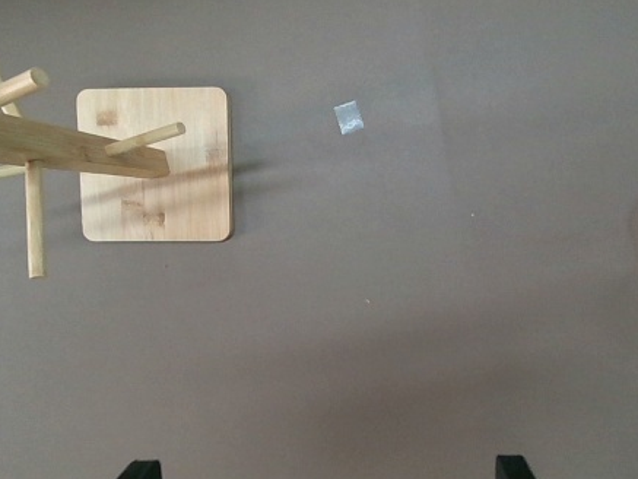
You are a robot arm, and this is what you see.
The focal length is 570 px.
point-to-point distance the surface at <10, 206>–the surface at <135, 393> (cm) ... 24.6
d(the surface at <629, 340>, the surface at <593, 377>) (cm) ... 5.4
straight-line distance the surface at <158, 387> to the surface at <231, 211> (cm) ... 21.3
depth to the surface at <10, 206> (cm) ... 64.8
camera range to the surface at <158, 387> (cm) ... 63.5
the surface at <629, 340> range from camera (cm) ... 56.3
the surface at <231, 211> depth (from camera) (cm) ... 61.0
